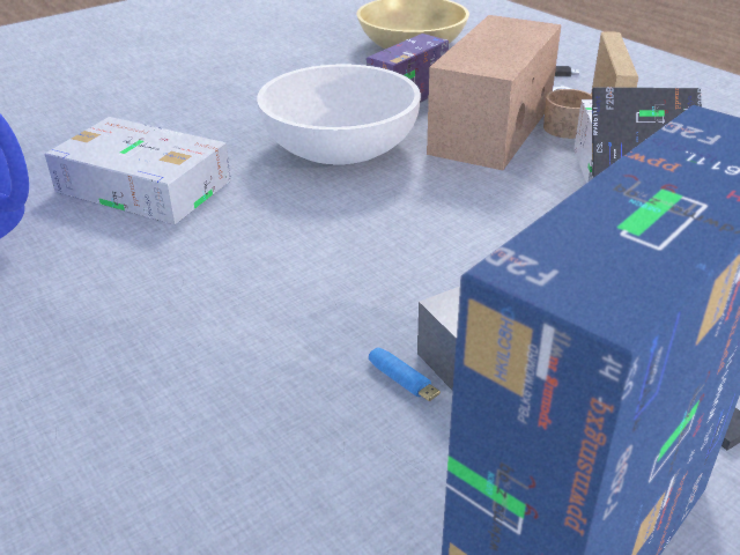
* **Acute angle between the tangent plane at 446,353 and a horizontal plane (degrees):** 90
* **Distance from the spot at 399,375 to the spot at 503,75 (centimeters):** 24.7
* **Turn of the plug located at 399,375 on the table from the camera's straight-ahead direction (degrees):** 43
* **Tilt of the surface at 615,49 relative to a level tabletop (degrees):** 1
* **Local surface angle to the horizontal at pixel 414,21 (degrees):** 45
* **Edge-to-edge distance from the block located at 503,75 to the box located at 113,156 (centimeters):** 14.4
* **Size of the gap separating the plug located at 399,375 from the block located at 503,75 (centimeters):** 21.6
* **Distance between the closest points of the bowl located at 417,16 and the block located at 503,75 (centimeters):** 7.5
